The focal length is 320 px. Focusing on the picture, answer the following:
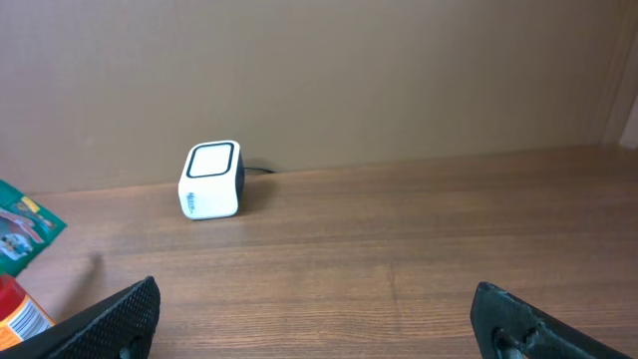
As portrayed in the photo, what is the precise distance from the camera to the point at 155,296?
9.2cm

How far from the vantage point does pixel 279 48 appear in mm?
543

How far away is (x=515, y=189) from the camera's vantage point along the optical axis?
493 mm

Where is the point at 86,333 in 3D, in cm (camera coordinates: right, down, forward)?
(-4.7, 3.2, 6.5)

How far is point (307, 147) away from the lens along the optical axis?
2.039 ft

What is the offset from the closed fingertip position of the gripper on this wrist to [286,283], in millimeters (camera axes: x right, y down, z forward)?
(-33, 83, 269)

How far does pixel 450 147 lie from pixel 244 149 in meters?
0.39

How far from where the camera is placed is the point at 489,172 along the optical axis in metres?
0.56

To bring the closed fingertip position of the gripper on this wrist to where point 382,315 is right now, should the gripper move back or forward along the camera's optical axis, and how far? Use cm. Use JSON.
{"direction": "forward", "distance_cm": 21.7}

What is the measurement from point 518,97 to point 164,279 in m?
0.63

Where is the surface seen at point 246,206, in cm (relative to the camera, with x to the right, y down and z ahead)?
(-11.4, 4.7, 53.4)

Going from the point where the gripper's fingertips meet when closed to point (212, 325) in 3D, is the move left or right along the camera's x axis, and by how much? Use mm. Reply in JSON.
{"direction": "left", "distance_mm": 103}

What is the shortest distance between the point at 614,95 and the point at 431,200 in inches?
15.94

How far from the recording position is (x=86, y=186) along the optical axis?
0.67m

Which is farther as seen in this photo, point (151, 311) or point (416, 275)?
point (416, 275)

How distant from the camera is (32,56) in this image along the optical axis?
1.819 ft

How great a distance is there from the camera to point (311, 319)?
315 mm

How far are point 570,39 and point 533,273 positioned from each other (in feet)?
1.40

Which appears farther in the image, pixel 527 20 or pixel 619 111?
pixel 619 111

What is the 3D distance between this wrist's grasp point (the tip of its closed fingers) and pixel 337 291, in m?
0.27

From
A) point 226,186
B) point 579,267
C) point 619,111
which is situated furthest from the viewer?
point 619,111

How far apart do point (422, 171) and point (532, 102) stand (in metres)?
0.23

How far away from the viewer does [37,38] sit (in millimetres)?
541

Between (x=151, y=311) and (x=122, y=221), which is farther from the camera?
(x=122, y=221)

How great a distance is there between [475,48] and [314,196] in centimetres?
36.6

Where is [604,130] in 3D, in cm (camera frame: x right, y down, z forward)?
(53.7, -9.0, 59.5)

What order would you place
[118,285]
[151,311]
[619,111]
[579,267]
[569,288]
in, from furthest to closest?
1. [619,111]
2. [118,285]
3. [579,267]
4. [569,288]
5. [151,311]
